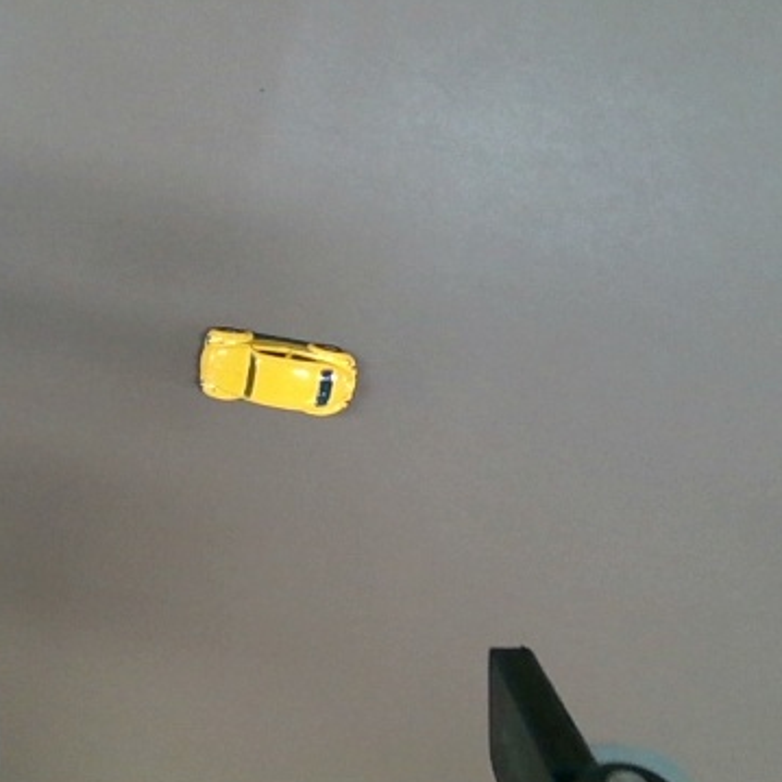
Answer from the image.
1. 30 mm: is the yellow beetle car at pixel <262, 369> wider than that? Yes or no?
yes
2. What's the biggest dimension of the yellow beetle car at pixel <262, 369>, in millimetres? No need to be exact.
102
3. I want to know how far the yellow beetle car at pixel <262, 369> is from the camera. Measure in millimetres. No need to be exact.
550
